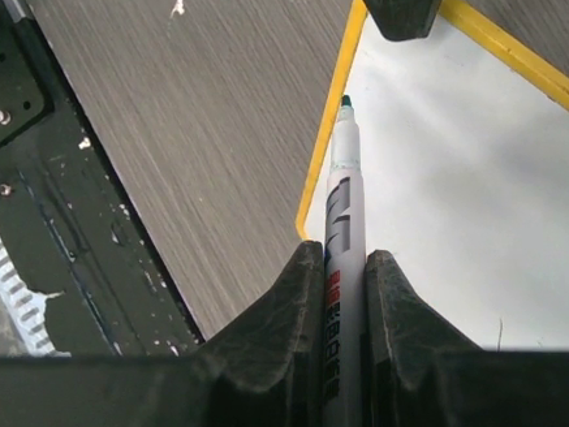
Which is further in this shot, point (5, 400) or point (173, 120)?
point (173, 120)

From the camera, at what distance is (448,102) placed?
0.171m

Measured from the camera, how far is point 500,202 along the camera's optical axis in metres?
0.183

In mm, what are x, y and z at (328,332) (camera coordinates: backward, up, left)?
(-111, -23, -9)

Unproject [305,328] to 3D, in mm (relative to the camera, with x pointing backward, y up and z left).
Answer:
(-93, -19, -4)

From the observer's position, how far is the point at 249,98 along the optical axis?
371 mm

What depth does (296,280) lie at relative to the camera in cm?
11.8

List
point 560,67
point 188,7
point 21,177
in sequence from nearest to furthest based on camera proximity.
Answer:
point 560,67
point 188,7
point 21,177

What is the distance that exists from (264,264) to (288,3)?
16.9cm

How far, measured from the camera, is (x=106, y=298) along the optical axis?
0.421 metres

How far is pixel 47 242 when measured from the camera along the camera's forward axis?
432 millimetres

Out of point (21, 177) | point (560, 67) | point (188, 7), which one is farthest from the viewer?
point (21, 177)

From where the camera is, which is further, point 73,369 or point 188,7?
point 188,7

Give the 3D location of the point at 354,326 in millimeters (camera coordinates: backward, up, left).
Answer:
(-112, -22, -14)

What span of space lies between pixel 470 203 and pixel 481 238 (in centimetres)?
1.5

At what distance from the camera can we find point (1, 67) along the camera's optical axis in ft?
1.393

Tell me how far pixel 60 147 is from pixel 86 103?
0.124ft

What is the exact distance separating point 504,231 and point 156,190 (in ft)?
0.878

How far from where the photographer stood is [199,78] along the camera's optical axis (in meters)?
0.382

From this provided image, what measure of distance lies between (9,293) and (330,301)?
0.392 metres

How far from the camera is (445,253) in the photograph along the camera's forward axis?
0.209 meters

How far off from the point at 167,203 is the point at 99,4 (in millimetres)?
147

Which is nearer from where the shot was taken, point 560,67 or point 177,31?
point 560,67
